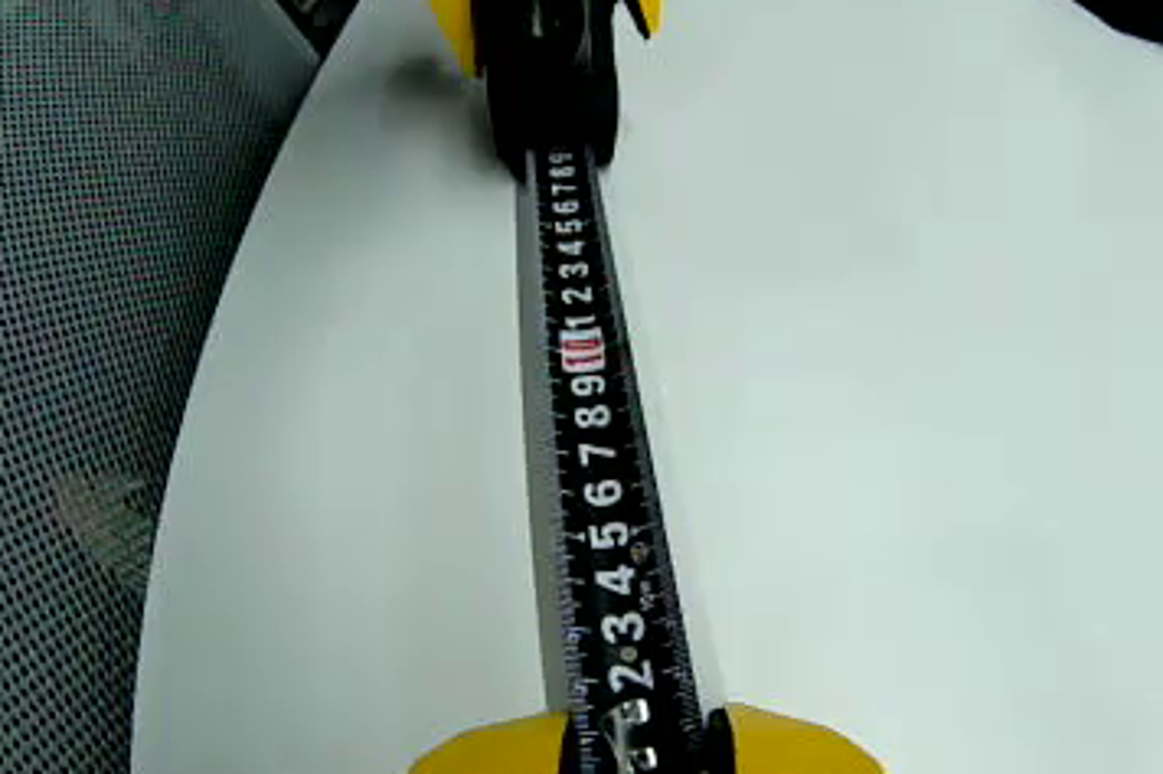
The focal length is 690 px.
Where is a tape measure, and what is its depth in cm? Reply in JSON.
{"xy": [635, 710], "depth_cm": 11.4}
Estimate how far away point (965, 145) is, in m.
0.245
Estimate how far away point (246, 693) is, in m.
0.126
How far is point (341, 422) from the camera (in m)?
0.171
